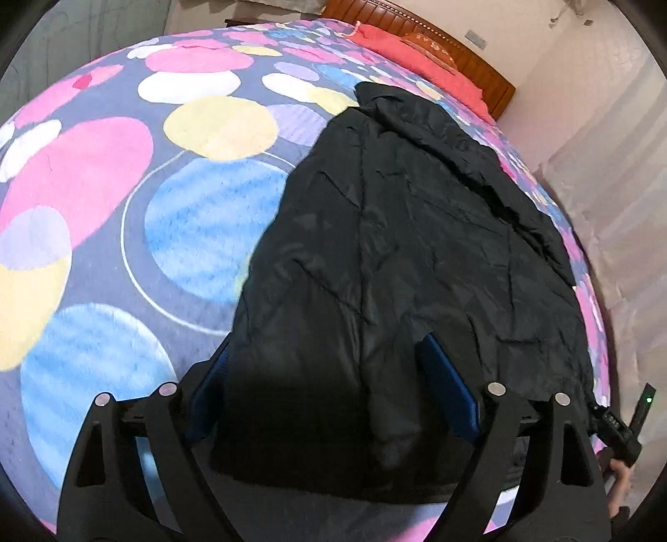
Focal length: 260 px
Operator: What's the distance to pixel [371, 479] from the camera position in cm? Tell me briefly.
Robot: Somewhere near 7.8 cm.
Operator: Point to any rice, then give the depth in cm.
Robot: I can't spot any rice.
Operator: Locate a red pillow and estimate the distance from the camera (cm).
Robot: [419, 58], 97.7 cm
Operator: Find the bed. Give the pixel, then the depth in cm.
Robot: [125, 217], 10.8 cm
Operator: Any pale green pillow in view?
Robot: nope
